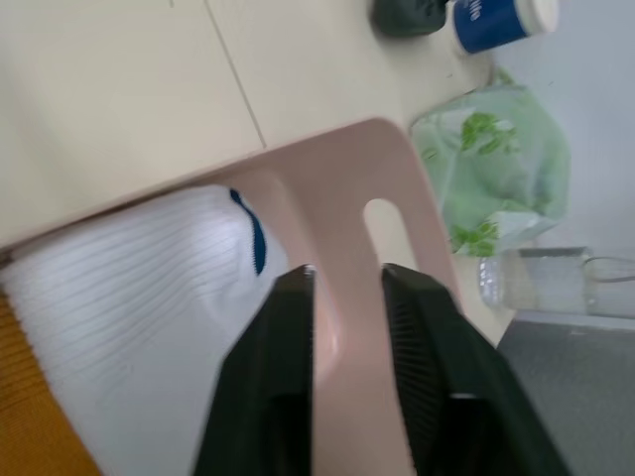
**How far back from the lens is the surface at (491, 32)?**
About 39.8 centimetres.

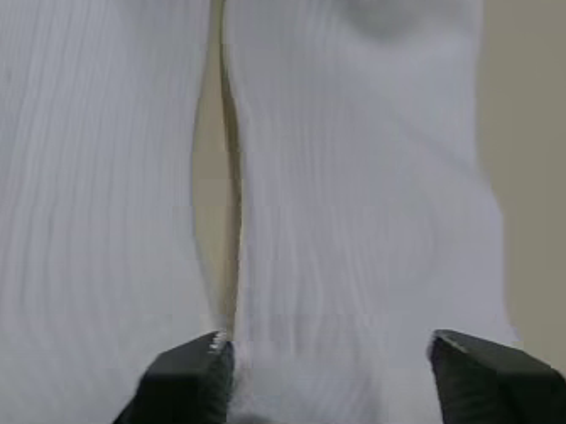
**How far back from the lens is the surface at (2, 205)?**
About 11.6 centimetres.

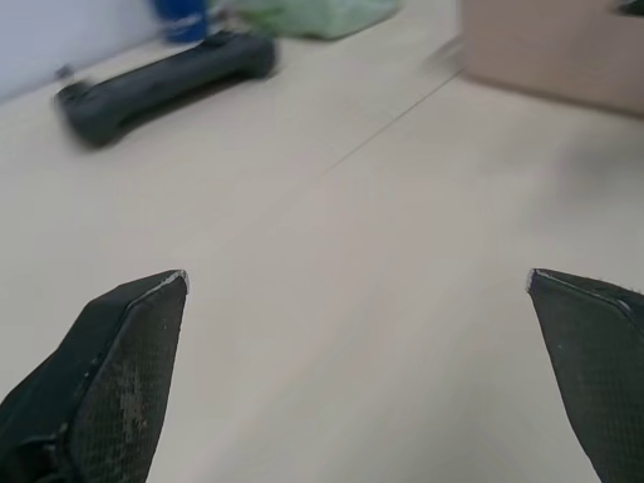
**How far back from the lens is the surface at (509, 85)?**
About 41.0 centimetres.

